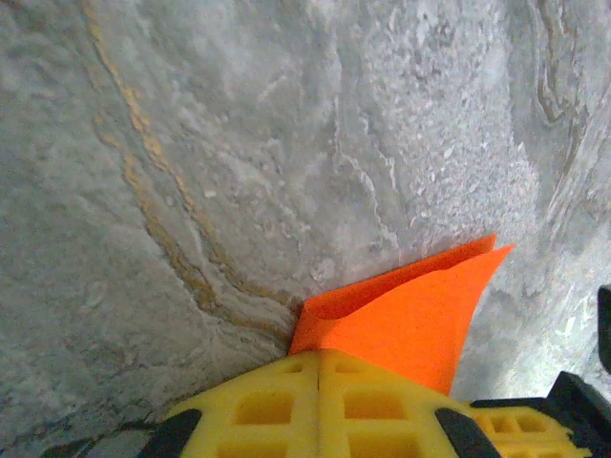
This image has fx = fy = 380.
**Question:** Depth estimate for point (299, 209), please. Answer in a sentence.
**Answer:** In camera coordinates, point (299, 209) has a depth of 7.3 centimetres.

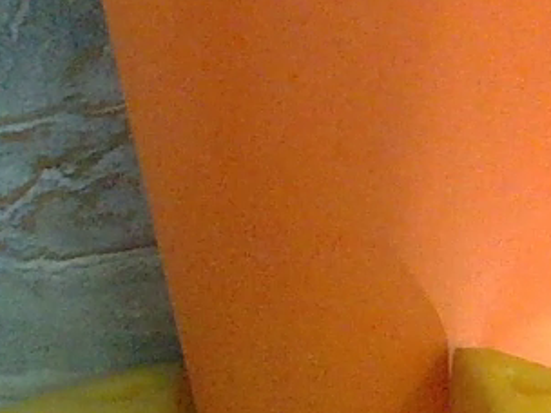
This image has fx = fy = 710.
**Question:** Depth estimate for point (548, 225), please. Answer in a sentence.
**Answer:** In camera coordinates, point (548, 225) has a depth of 9.6 centimetres.

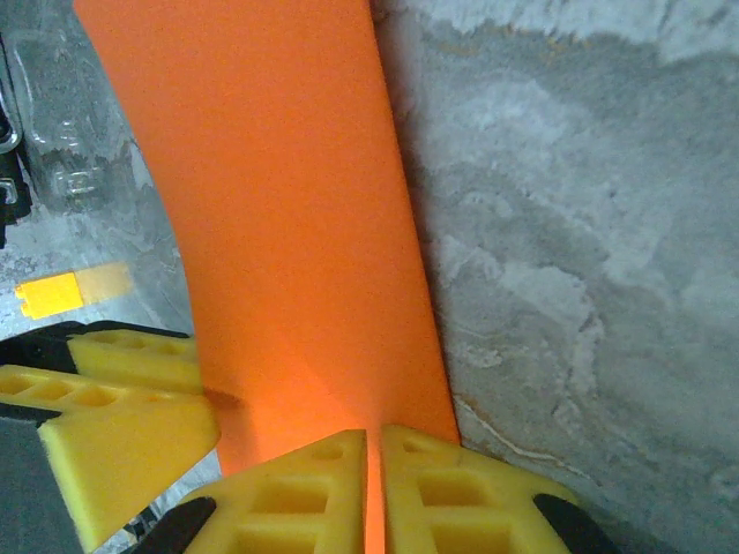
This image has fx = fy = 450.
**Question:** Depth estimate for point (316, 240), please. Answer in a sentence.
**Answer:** In camera coordinates, point (316, 240) has a depth of 8.8 centimetres.

